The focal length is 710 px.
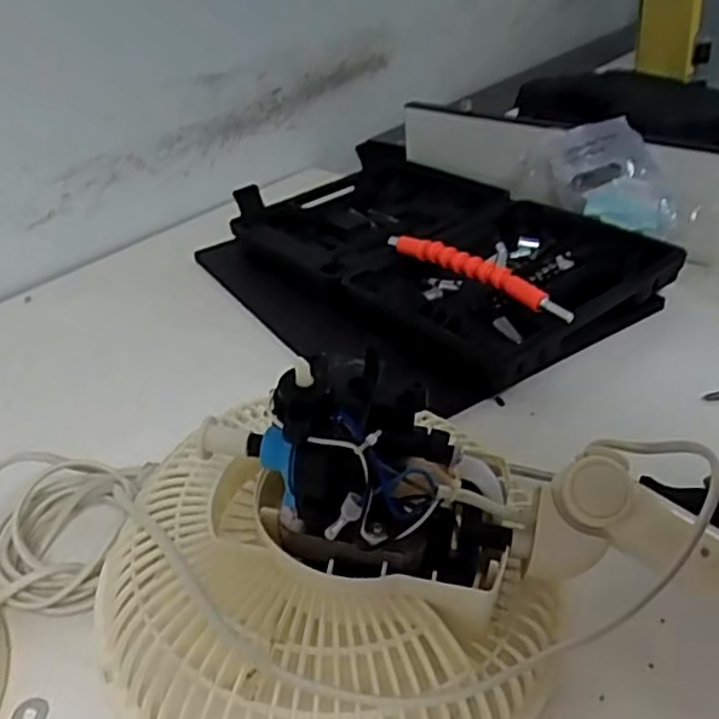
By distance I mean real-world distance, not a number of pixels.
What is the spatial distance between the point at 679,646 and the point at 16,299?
0.603 metres

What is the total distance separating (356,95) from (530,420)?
0.647 meters

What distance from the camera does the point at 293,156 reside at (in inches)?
33.66

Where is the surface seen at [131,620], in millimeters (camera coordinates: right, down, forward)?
(-93, 106, 289)

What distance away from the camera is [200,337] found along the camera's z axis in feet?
1.836

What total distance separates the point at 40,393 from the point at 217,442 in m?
0.310

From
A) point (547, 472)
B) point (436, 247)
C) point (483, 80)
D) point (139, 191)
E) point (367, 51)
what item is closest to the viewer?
point (547, 472)

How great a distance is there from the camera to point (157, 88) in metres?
0.689

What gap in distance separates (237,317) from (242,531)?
0.934 feet

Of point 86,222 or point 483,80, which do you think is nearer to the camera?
point 86,222

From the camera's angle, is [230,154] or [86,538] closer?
[86,538]

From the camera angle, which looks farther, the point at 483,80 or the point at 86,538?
the point at 483,80

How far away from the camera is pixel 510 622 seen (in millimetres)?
295

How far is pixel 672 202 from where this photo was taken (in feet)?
1.826

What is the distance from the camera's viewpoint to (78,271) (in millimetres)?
674

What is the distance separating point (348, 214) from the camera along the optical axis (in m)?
0.677

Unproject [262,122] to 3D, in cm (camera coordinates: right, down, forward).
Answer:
(-11.1, -26.9, 80.8)

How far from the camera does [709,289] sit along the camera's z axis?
54.3 cm

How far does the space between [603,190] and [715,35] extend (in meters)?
0.341

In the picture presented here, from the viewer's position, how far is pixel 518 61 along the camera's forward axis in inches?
46.03

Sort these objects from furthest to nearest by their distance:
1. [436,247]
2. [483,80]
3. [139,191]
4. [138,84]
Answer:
[483,80] → [139,191] → [138,84] → [436,247]

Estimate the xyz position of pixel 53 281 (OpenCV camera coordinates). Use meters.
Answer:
(-0.287, -0.073, 0.666)

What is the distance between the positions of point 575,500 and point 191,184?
0.602m
